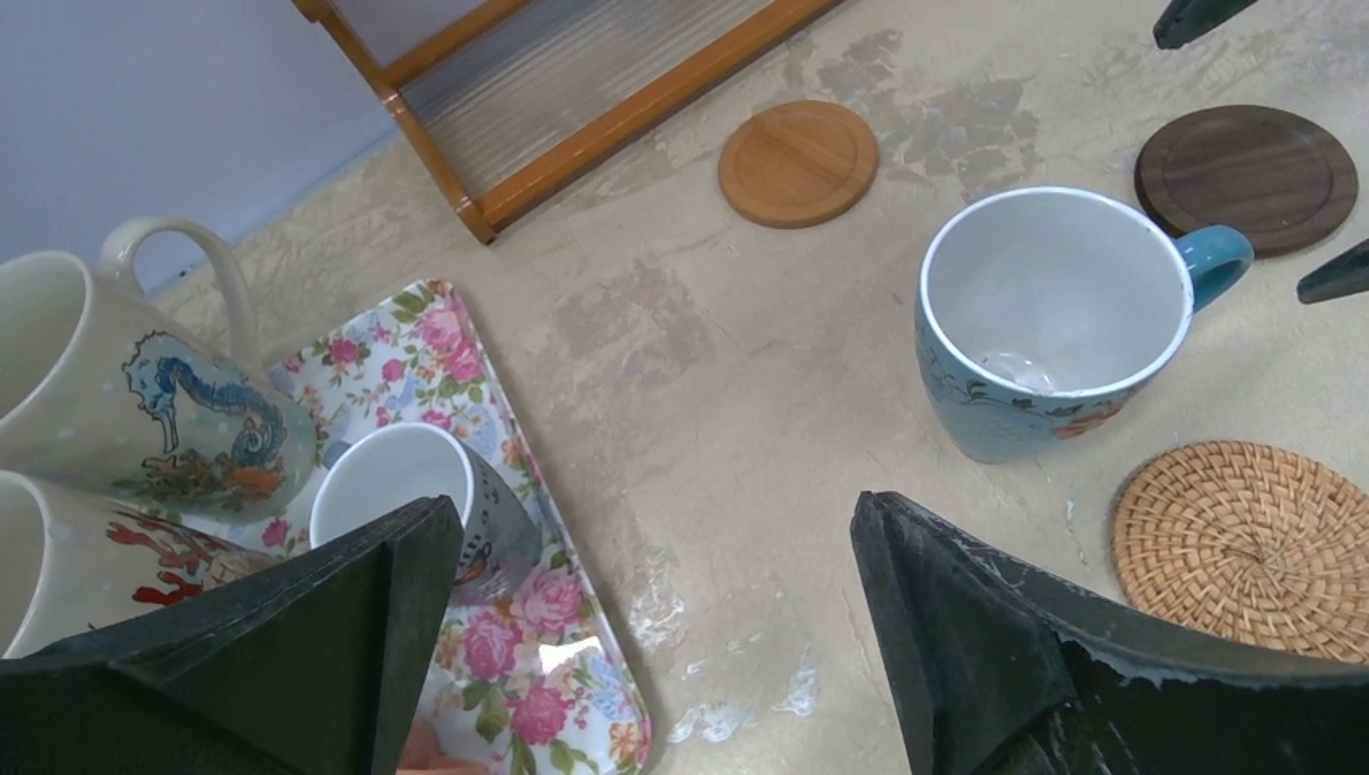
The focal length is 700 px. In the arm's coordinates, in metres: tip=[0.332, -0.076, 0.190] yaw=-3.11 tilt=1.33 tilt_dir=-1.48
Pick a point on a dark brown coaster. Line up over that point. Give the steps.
Dark brown coaster: pixel (1242, 168)
Where the gripper would land: (773, 636)
Offset right in the picture ≈ 0.242 m
Offset up in the picture ≈ 0.204 m
Picture right, in the arm's axes = (cos(yaw), sin(yaw)) = (cos(-3.11), sin(-3.11)) = (-1.000, -0.032)
Picture up, in the arm's axes = (-sin(yaw), cos(yaw)) = (0.032, -1.000)
Move = offset right × picture right + offset up × picture up = 0.242 × (-1.000, -0.032) + 0.204 × (0.032, -1.000) = (-0.235, -0.212) m
Target = tip + move = (0.332, -0.076) + (-0.235, -0.212) = (0.097, -0.288) m
Distance to move = √((-0.235)² + (-0.212)²) = 0.316 m
Lined up before the move (within 0.02 m)? 0.316 ≥ 0.02, so no
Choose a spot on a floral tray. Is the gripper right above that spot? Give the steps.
Floral tray: pixel (535, 709)
Where the gripper would land: (773, 636)
Offset right in the picture ≈ -0.106 m
Offset up in the picture ≈ -0.028 m
Picture right, in the arm's axes = (cos(yaw), sin(yaw)) = (cos(-3.11), sin(-3.11)) = (-1.000, -0.032)
Picture up, in the arm's axes = (-sin(yaw), cos(yaw)) = (0.032, -1.000)
Move = offset right × picture right + offset up × picture up = -0.106 × (-1.000, -0.032) + (-0.028) × (0.032, -1.000) = (0.105, 0.031) m
Target = tip + move = (0.332, -0.076) + (0.105, 0.031) = (0.437, -0.045) m
Distance to move = √(0.105² + 0.031²) = 0.109 m
Lined up (within 0.02 m)? 0.109 ≥ 0.02, so no
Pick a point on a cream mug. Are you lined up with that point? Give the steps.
Cream mug: pixel (144, 420)
Where the gripper would land: (773, 636)
Offset right in the picture ≈ -0.245 m
Offset up in the picture ≈ 0.078 m
Picture right, in the arm's axes = (cos(yaw), sin(yaw)) = (cos(-3.11), sin(-3.11)) = (-1.000, -0.032)
Picture up, in the arm's axes = (-sin(yaw), cos(yaw)) = (0.032, -1.000)
Move = offset right × picture right + offset up × picture up = -0.245 × (-1.000, -0.032) + 0.078 × (0.032, -1.000) = (0.247, -0.070) m
Target = tip + move = (0.332, -0.076) + (0.247, -0.070) = (0.579, -0.146) m
Distance to move = √(0.247² + (-0.070)²) = 0.257 m
Lined up (within 0.02 m)? 0.257 ≥ 0.02, so no
